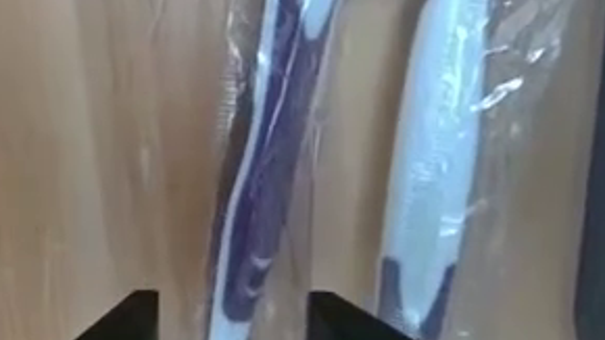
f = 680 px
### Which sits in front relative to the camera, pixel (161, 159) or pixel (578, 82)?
The closer one is pixel (161, 159).

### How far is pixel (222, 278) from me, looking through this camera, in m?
It's about 0.122 m away.

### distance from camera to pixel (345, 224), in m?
Looks like 0.128 m.

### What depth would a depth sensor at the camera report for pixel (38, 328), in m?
It's about 0.112 m away.

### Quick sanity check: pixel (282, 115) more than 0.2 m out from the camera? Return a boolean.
false

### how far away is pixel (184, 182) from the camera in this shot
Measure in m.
I'd estimate 0.116 m.

